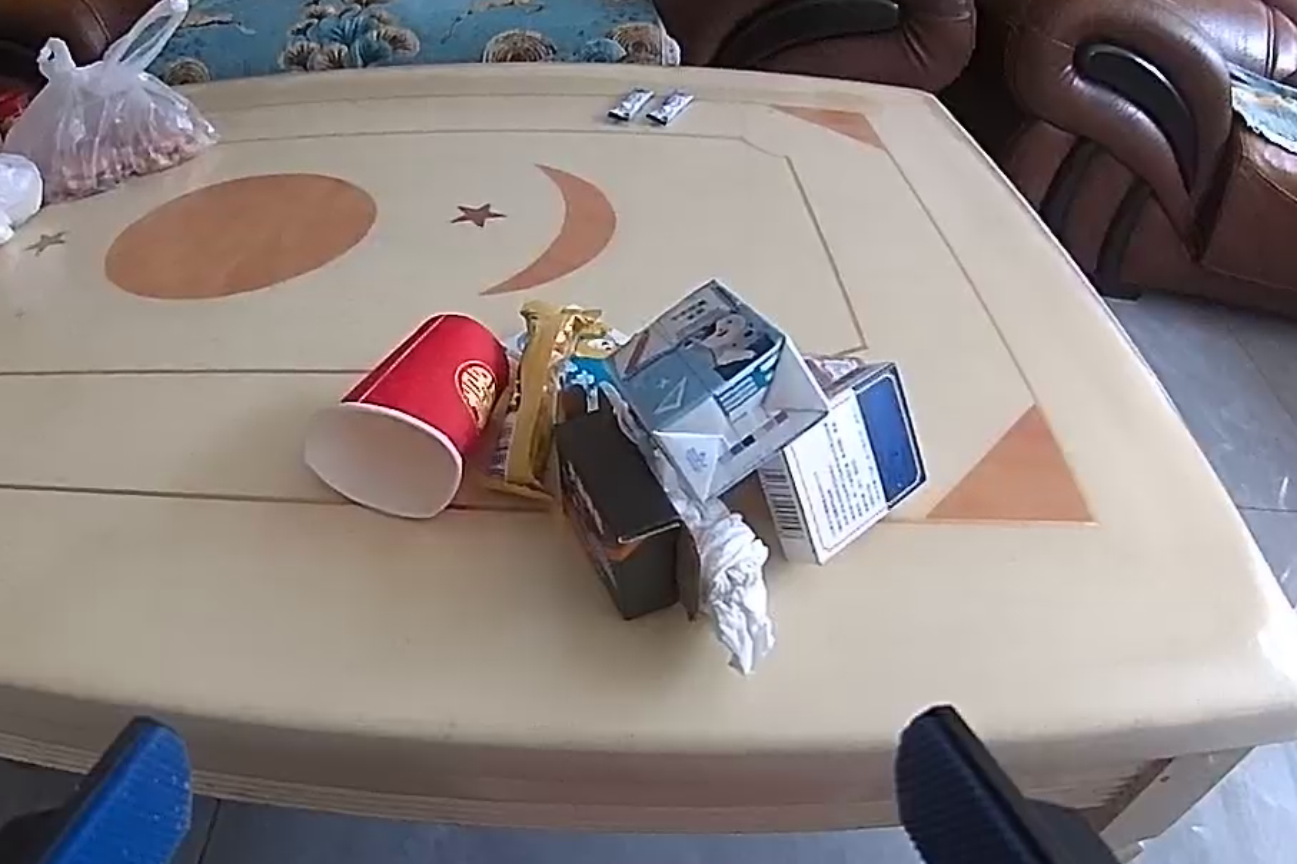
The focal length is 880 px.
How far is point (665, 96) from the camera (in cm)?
79.9
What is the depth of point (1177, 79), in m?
1.095
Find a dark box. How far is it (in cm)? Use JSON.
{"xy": [622, 502], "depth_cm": 33.1}
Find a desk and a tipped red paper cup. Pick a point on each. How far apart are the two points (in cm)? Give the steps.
Desk: at (119, 645), depth ≈ 34.4 cm
Tipped red paper cup: at (405, 425), depth ≈ 36.0 cm
Offset across the image ≈ 15.8 cm
Depth offset = 36.0 - 34.4 = 1.6 cm
Distance = √(offset across the image² + depth offset²) = √(15.8² + 1.6²) = 15.9 cm
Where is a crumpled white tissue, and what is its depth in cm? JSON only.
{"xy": [734, 584], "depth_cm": 33.2}
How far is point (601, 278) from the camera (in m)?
0.545
